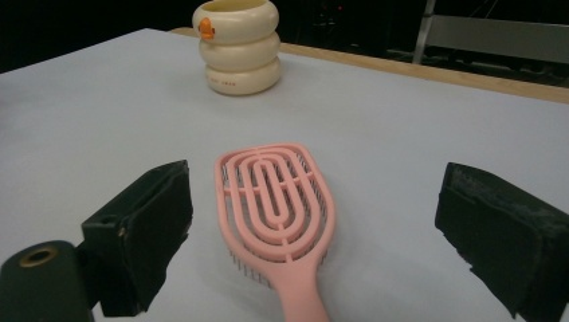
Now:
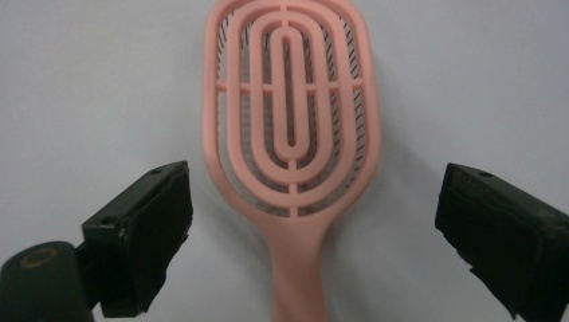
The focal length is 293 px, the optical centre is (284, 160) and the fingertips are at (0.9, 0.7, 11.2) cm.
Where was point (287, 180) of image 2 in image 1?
[279, 236]
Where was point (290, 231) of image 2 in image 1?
[289, 270]
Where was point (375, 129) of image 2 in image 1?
[328, 197]
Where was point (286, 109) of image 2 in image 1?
[270, 198]
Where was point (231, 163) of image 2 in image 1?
[239, 231]
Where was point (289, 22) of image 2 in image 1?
[263, 158]
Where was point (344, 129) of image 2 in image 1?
[309, 200]
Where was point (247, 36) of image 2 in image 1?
[239, 169]
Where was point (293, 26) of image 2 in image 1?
[266, 159]
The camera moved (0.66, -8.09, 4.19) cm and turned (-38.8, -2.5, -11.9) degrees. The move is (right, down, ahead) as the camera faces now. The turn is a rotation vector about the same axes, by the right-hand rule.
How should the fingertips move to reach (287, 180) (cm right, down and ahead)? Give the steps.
Same point in image 1: (279, 236)
Lens distortion: small
Corrected for the turn = (279, 236) rotated by (38.8, 2.5, 11.9) degrees = (298, 28)
Disparity in y = 28 − 180 = -152 px
Pixels from centre = 28 − 160 = -132 px
Depth = (focal length × move down − pixels from centre × move ahead) / disparity = (293 × (-8.09) − (-132) × 4.19) / (-152) = (-2370.37 − (-553.08)) / (-152) = -1817.29 / (-152) = 12.0 cm
Right of the camera = (x − centre x) × depth / focal length = (287 − 284) × 12.0 / 293 = 0.1 cm
Down from the camera = (y − centre y) × depth / focal length = (180 − 160) × 12.0 / 293 = 0.8 cm
Offset = (right, down, depth) − fingertips = (0.1, 0.8, 12.0) − (0.9, 0.7, 11.2) = (-0.8, 0.1, 0.8) cm
If I closed now, would that point be between the fingertips? maybe
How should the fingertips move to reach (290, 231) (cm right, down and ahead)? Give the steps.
Same point in image 1: (289, 270)
Lens distortion: small
Corrected for the turn = (289, 270) rotated by (38.8, 2.5, 11.9) degrees = (301, 65)
Disparity in y = 65 − 231 = -166 px
Pixels from centre = 65 − 160 = -95 px
Depth = (focal length × move down − pixels from centre × move ahead) / disparity = (293 × (-8.09) − (-95) × 4.19) / (-166) = (-2370.37 − (-398.05)) / (-166) = -1972.32 / (-166) = 11.9 cm
Right of the camera = (x − centre x) × depth / focal length = (290 − 284) × 11.9 / 293 = 0.2 cm
Down from the camera = (y − centre y) × depth / focal length = (231 − 160) × 11.9 / 293 = 2.9 cm
Offset = (right, down, depth) − fingertips = (0.2, 2.9, 11.9) − (0.9, 0.7, 11.2) = (-0.7, 2.2, 0.7) cm
If I closed now, would that point be between the fingertips? no
